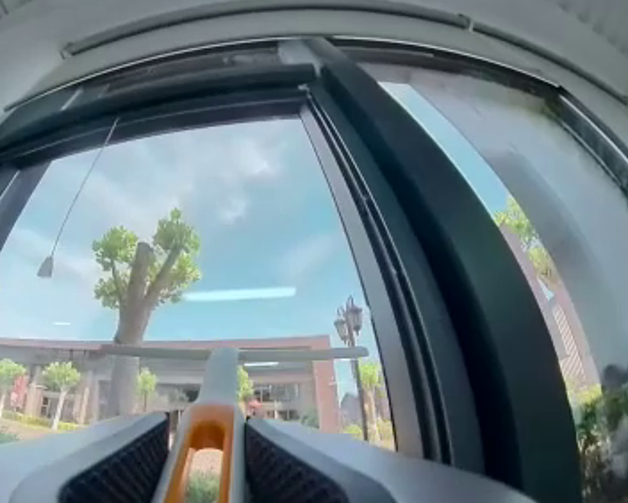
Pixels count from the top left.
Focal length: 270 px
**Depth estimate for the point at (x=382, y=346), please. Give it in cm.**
30.0 cm

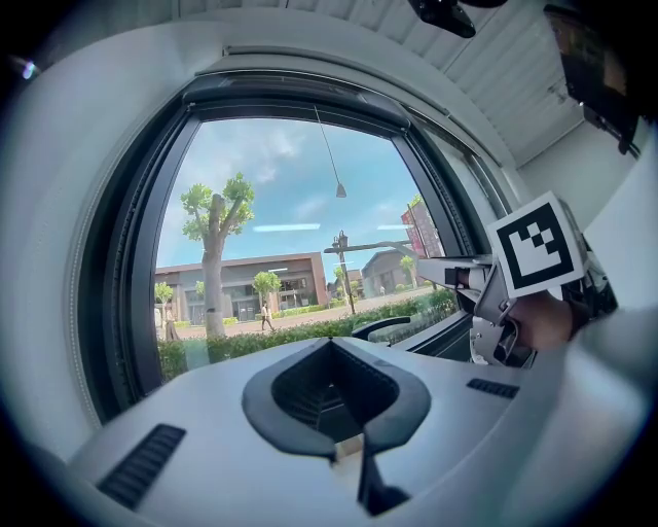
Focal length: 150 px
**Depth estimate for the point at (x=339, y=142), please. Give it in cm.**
46.6 cm

